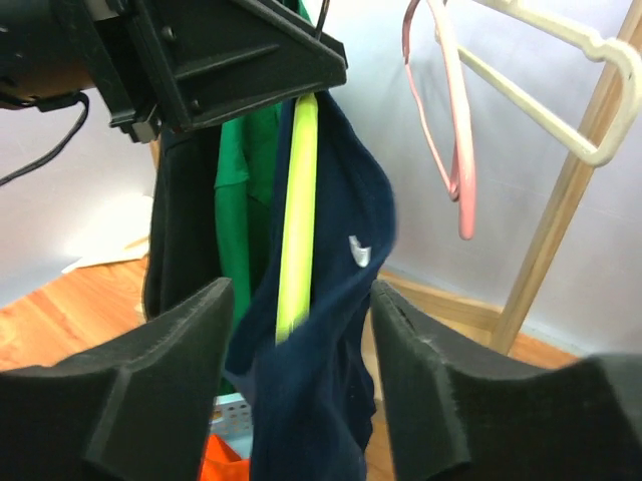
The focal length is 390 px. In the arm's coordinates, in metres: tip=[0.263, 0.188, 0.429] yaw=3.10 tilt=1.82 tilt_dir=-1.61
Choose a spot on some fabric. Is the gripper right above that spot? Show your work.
Fabric: pixel (184, 251)
Going straight down, the gripper lands at: (301, 289)
Offset right in the picture ≈ -0.098 m
Offset up in the picture ≈ 0.134 m
Picture right, in the arm's axes = (cos(yaw), sin(yaw)) = (cos(3.10), sin(3.10)) = (-0.999, 0.042)
Picture up, in the arm's axes = (-sin(yaw), cos(yaw)) = (-0.042, -0.999)
Move = offset right × picture right + offset up × picture up = -0.098 × (-0.999, 0.042) + 0.134 × (-0.042, -0.999) = (0.092, -0.138) m
Goal = tip + move = (0.263, 0.188) + (0.092, -0.138) = (0.355, 0.050) m
Length of the move = √(0.092² + (-0.138)²) = 0.166 m
Lined up (within 0.02 m)? 0.166 ≥ 0.02, so no
